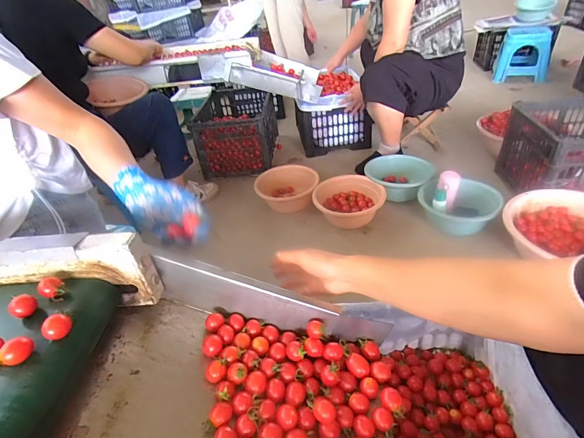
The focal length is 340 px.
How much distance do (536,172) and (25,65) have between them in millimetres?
1465

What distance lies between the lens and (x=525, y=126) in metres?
1.237

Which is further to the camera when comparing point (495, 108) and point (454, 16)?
point (495, 108)

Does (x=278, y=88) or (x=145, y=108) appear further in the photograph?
(x=278, y=88)

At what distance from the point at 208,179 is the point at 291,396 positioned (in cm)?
133.9

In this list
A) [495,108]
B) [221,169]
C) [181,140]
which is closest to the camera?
[181,140]

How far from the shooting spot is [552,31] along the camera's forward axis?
2085 millimetres

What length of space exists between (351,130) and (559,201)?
3.010ft

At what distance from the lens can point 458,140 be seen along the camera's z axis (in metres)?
1.588

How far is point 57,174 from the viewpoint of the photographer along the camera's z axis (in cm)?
65.9

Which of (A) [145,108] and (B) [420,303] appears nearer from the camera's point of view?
(B) [420,303]

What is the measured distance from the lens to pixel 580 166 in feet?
3.450

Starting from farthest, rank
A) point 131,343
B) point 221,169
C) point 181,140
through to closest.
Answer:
point 221,169 > point 181,140 > point 131,343

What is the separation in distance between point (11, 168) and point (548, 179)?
4.650 feet

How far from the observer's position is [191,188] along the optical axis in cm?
141.9

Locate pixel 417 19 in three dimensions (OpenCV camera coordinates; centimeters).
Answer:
(47.7, -75.7, 128.2)

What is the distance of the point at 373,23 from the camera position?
1.347 meters

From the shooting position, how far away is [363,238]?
1231mm

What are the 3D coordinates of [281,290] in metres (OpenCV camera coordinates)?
(-0.014, 0.099, 0.464)

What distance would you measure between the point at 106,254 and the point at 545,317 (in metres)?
0.466

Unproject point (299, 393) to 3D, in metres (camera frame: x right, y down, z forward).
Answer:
(0.010, 0.219, 0.419)

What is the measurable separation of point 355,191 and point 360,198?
0.120ft

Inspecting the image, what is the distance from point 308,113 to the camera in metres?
1.599
